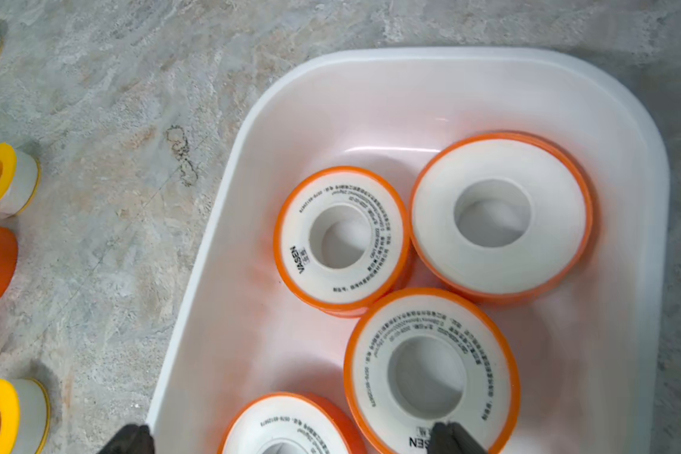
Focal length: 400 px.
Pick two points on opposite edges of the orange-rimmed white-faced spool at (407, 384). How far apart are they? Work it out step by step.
Real size ≈ 6.8 cm
Edge pixels: (348, 401), (512, 355)
Apparent size = sqrt((512 - 348)^2 + (401 - 355)^2) = 170 px
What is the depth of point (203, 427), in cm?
18.3
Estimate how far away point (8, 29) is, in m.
0.470
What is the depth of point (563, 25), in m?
0.215
